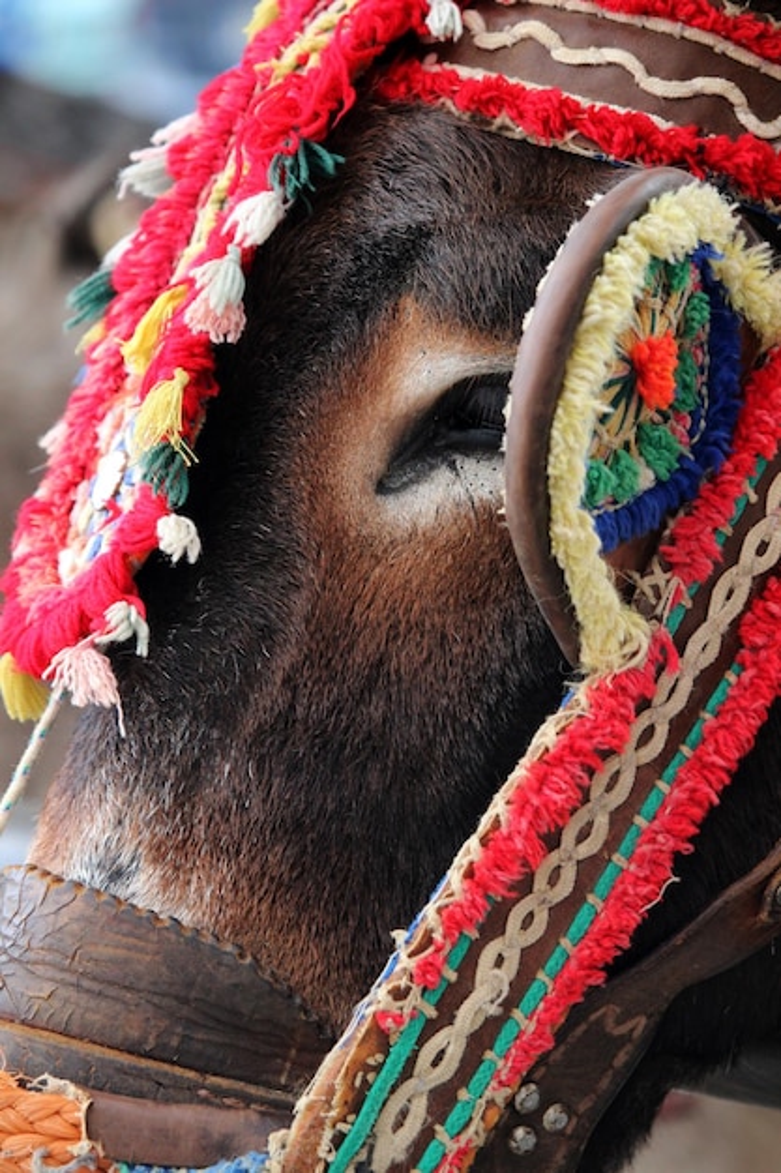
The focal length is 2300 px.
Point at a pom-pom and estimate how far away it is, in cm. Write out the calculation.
Pixel: (220, 298)
Opposite edges: (214, 341), (231, 244)
Span in the image = √((231 − 214)² + (341 − 244)²) = 98 px
True span ≈ 2.8 cm
Depth = focal length × true span / span in the image = 2300 × 2.8 / 98 = 65.7 cm
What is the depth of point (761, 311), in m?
0.618
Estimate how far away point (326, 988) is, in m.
0.630
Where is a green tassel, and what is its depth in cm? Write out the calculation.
Pixel: (302, 169)
Opposite edges: (272, 186), (343, 156)
Span in the image = √((343 − 272)² + (186 − 156)²) = 77 px
True span ≈ 2.2 cm
Depth = focal length × true span / span in the image = 2300 × 2.2 / 77 = 65.7 cm
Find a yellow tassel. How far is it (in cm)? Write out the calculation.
Pixel: (150, 330)
Opposite edges: (128, 370), (178, 285)
Span in the image = √((178 − 128)² + (370 − 285)²) = 99 px
True span ≈ 2.9 cm
Depth = focal length × true span / span in the image = 2300 × 2.9 / 99 = 67.4 cm
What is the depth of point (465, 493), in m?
0.633
